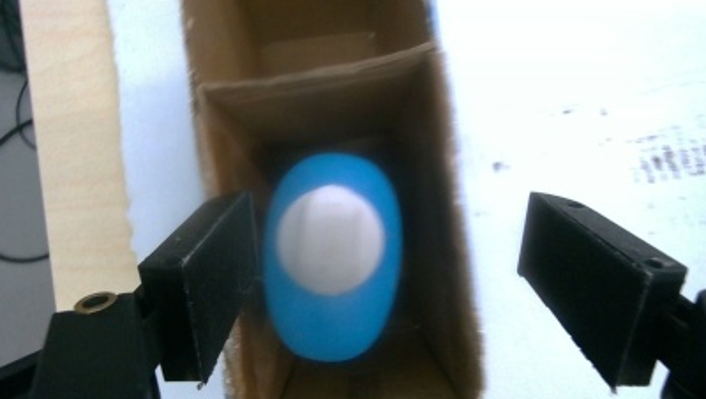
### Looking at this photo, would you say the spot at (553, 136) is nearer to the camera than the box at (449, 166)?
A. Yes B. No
B

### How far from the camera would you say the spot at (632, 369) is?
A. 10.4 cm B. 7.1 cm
B

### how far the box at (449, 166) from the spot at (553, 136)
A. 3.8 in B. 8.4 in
B

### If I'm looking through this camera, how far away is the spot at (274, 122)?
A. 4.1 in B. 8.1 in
B

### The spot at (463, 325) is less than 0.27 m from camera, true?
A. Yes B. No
A

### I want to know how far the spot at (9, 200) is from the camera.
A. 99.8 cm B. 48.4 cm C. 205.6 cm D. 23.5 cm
A

